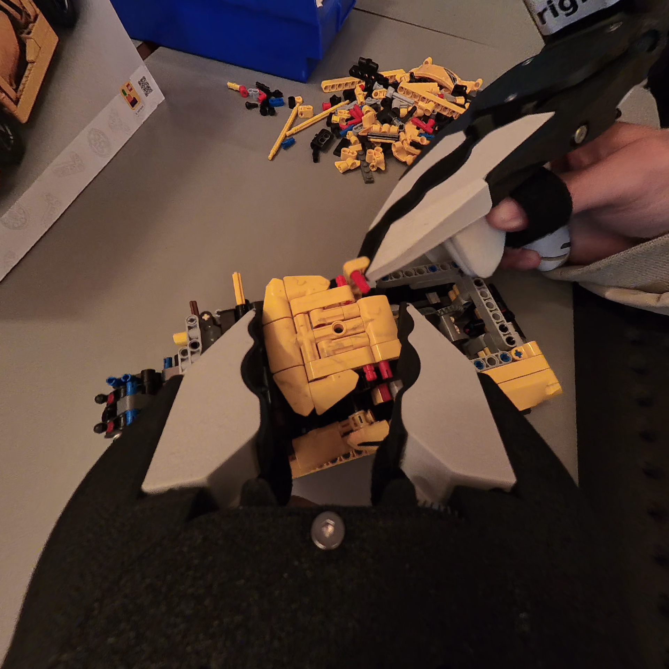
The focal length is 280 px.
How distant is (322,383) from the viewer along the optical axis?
0.404 feet

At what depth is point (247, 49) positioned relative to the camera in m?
0.300

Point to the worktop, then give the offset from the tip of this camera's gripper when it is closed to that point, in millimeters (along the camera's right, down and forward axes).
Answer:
[181, 224], offset (-127, -77, 80)

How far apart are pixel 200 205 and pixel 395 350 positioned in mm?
217

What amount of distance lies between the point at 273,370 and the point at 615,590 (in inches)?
4.46

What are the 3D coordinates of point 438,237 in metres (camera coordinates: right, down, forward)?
(0.049, -0.045, 0.132)

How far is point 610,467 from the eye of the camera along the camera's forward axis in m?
0.170

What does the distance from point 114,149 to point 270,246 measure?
177mm

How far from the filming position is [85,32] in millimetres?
217

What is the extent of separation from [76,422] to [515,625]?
0.225m

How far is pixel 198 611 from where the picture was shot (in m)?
0.041

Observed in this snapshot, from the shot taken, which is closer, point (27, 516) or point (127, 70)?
point (27, 516)

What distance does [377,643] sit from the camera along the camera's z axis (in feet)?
0.126

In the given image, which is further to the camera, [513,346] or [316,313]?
[513,346]

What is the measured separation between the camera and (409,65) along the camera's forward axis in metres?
0.345

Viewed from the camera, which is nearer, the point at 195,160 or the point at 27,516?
the point at 27,516

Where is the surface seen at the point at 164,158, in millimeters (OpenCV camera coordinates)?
(-156, -162, 259)

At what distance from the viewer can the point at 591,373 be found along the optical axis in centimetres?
19.8
